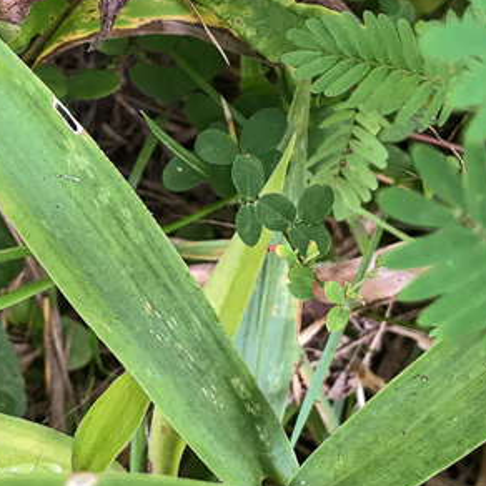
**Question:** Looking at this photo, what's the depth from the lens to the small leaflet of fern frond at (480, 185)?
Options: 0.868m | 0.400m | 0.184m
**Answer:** 0.184m

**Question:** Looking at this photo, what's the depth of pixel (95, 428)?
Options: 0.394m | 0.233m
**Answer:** 0.233m

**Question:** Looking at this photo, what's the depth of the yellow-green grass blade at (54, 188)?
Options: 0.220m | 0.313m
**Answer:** 0.220m

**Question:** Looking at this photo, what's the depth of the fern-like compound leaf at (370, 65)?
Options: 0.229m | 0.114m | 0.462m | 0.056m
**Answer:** 0.229m

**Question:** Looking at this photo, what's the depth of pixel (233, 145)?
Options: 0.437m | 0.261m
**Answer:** 0.261m

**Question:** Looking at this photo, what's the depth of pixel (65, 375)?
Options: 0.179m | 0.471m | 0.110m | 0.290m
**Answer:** 0.290m

